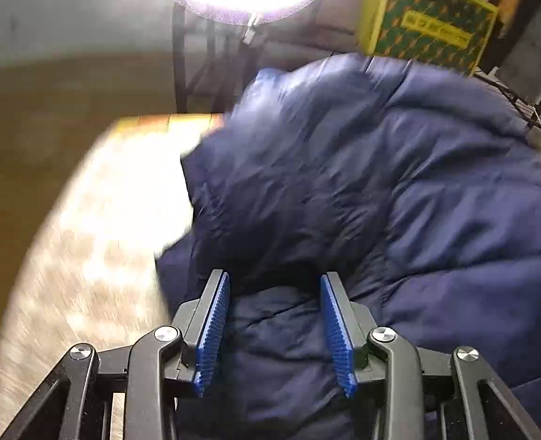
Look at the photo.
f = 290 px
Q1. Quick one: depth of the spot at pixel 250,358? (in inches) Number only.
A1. 4.6

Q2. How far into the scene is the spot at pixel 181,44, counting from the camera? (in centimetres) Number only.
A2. 58.2

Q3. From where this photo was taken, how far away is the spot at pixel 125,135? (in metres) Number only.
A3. 0.239

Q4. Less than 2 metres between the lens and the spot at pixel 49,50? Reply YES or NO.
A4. YES

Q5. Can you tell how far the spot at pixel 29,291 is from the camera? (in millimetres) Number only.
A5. 139

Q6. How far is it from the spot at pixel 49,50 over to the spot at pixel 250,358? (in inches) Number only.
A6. 66.7

